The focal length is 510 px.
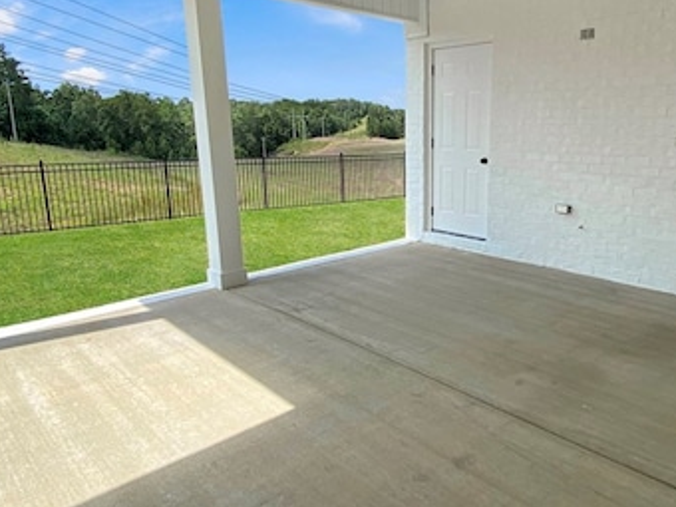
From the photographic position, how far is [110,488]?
2153 millimetres

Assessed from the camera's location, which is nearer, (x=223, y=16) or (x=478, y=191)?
(x=223, y=16)

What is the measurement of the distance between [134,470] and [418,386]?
52.0 inches

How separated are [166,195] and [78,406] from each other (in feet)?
20.6

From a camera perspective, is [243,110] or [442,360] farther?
[243,110]

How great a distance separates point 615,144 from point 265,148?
811cm

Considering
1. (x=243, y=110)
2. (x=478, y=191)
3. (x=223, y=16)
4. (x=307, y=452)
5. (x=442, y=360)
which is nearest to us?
(x=307, y=452)

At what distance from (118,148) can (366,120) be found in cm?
602

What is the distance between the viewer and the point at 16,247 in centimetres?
723

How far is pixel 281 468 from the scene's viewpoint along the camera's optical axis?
216 centimetres

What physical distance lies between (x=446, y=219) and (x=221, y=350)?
324 cm

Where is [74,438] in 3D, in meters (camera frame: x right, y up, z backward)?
(-1.12, -0.81, -2.51)

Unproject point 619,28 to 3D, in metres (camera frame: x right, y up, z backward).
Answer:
(2.32, 1.85, -3.82)

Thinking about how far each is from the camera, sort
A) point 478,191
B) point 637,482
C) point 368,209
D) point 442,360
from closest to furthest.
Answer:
1. point 637,482
2. point 442,360
3. point 478,191
4. point 368,209

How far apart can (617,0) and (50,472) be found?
15.5 ft

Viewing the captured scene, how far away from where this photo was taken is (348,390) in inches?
107

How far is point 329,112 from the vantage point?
13.6 meters

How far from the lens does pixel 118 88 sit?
1091cm

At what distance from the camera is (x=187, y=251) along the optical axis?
7.37 meters

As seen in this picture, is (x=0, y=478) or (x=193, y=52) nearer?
(x=0, y=478)

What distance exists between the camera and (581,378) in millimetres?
2642

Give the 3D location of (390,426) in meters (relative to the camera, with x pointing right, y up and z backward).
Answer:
(0.27, -0.79, -2.37)

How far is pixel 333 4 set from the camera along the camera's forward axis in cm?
476
